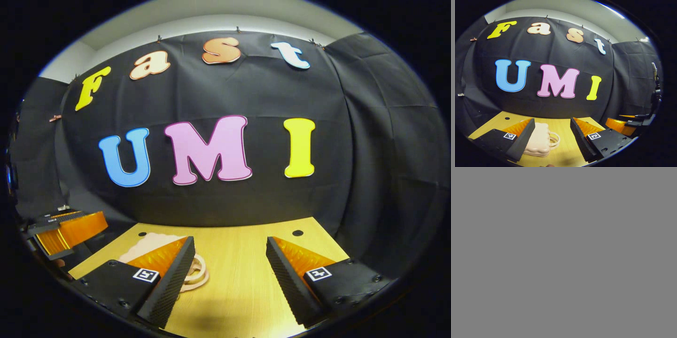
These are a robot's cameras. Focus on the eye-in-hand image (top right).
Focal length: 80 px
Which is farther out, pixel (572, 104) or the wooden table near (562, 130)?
Of pixel (572, 104) and the wooden table near (562, 130), the more remote from the camera is pixel (572, 104).
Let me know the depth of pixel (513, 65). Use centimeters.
Pixel (513, 65) appears at a camera distance of 49.7 centimeters.
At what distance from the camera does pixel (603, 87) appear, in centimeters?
Measured from the camera, pixel (603, 87) is 83.7 centimeters away.
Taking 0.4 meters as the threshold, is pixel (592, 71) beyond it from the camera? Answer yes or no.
Yes.
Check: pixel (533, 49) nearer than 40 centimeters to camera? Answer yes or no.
No.
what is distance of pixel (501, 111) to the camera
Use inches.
The distance between the lens and pixel (501, 111) is 22.3 inches.
